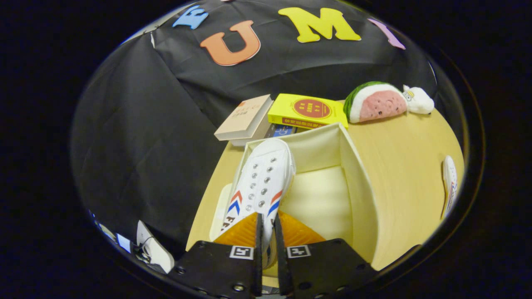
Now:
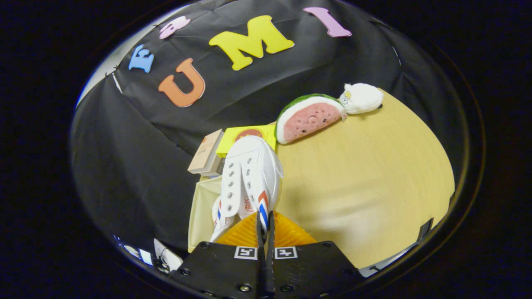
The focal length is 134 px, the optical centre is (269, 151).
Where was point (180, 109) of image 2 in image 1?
[220, 67]
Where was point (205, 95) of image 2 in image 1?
[256, 57]
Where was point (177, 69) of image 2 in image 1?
[231, 28]
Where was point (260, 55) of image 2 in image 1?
[328, 36]
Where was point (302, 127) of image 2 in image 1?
[380, 108]
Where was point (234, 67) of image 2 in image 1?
[299, 39]
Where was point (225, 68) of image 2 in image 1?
[288, 37]
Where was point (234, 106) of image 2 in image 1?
[289, 75]
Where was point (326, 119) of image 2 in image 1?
[398, 108]
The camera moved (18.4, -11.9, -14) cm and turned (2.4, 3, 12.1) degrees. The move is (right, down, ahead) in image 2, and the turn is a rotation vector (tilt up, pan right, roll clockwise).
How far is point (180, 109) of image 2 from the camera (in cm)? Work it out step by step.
In image 1: (220, 67)
Lens distortion: too large to triangulate
Estimated depth ≈ 70.5 cm
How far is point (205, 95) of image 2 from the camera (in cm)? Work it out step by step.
In image 1: (256, 57)
Lens distortion: too large to triangulate
Estimated depth ≈ 66.8 cm
